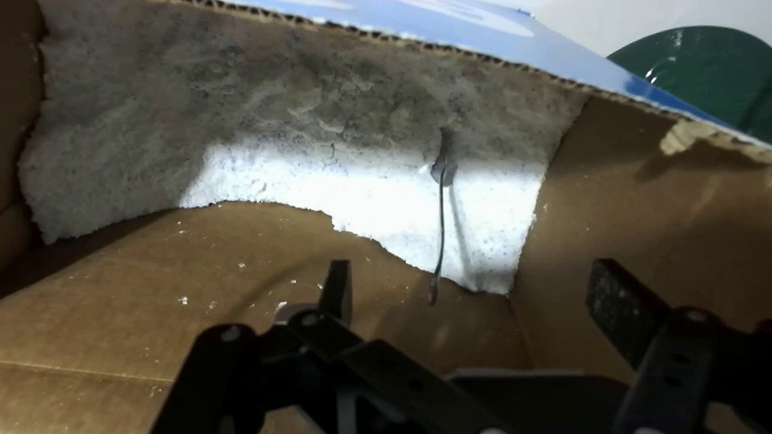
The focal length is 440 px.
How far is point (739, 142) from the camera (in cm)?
12.9
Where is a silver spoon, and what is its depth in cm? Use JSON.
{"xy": [442, 217], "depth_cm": 30.4}
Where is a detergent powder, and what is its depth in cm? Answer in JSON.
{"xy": [362, 180], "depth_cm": 31.8}
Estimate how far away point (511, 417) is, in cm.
8.4
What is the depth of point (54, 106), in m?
0.241
